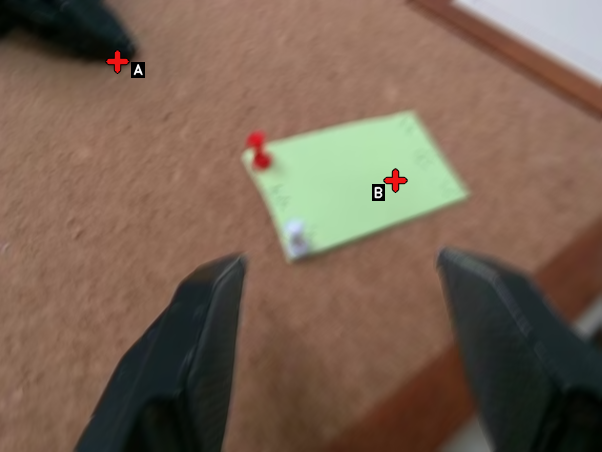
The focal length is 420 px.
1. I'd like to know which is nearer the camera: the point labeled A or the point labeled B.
point labeled B
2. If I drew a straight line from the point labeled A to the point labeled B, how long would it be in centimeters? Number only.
14.8
